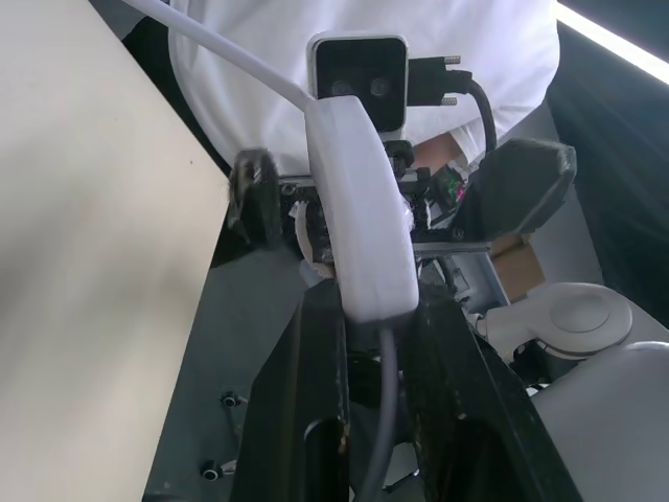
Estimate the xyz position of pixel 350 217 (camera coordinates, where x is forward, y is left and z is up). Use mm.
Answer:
(78, -3, 7)

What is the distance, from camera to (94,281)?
12.57 inches

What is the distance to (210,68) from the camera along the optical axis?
1.868ft

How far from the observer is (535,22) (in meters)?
0.617

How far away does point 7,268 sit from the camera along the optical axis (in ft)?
0.829

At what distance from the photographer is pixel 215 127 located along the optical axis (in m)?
0.615

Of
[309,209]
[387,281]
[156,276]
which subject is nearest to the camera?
[387,281]

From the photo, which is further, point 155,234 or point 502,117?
point 502,117

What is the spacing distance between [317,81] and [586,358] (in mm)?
265

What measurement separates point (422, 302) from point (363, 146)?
34 mm

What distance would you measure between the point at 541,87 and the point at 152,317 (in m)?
0.699

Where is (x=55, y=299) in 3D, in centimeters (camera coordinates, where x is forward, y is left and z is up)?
(27.7, 19.0, -3.2)

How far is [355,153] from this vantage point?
8.5 cm

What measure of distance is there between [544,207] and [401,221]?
4.27 inches

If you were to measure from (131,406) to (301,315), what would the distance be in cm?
28.8

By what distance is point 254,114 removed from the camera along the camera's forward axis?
1.995 ft

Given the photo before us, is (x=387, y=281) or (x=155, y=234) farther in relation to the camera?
(x=155, y=234)

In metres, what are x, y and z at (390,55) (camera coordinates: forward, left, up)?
(0.179, -0.024, 0.086)

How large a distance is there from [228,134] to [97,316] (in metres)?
0.386

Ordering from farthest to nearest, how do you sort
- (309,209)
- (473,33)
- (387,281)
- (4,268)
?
(473,33) → (4,268) → (309,209) → (387,281)

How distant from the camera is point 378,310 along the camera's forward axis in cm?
7.4

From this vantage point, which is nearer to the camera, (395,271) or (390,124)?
(395,271)

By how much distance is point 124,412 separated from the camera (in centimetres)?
29.2
